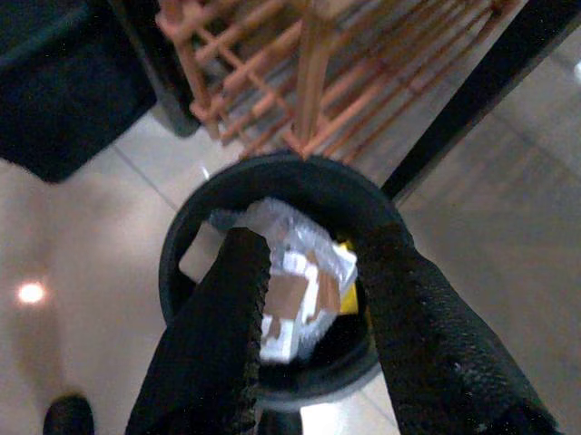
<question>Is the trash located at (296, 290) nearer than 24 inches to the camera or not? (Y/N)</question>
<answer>Y</answer>
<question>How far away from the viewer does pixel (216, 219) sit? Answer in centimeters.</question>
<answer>42.9 centimeters</answer>
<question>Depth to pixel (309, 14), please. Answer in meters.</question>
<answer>0.217 meters</answer>
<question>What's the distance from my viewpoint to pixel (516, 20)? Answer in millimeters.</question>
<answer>197 millimeters</answer>
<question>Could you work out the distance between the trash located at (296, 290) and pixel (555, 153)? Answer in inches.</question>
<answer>22.3 inches</answer>
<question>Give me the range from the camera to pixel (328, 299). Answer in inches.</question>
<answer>17.1 inches</answer>
